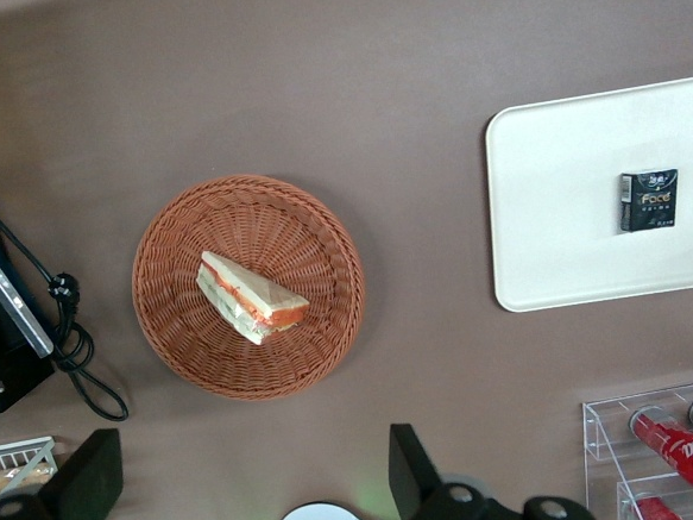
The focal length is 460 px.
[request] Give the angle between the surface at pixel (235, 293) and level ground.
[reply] about 43 degrees
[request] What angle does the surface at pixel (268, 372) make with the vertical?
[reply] about 44 degrees
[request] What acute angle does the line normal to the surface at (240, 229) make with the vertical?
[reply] about 4 degrees
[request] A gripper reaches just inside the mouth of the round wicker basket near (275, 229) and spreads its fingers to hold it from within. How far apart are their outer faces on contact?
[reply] about 27.4 centimetres
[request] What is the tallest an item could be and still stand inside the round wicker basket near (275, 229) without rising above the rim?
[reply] about 4.3 centimetres
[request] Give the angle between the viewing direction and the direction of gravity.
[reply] about 12 degrees
